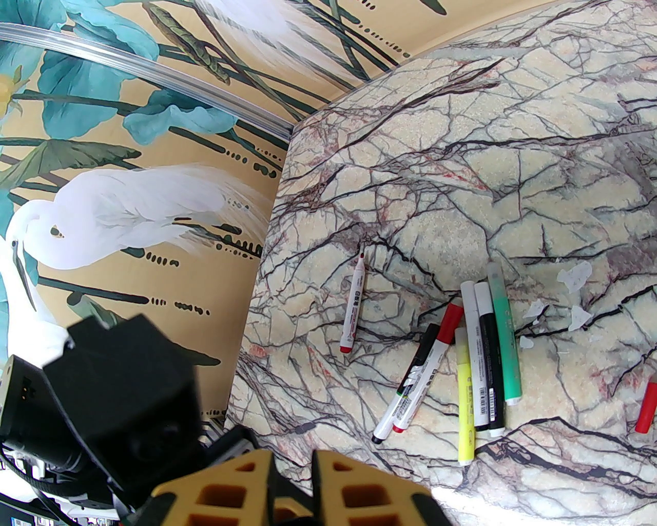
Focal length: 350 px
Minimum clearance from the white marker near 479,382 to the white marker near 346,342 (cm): 15.2
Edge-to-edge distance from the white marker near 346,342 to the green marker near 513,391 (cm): 17.7
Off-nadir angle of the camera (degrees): 54
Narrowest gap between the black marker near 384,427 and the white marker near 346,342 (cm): 9.8
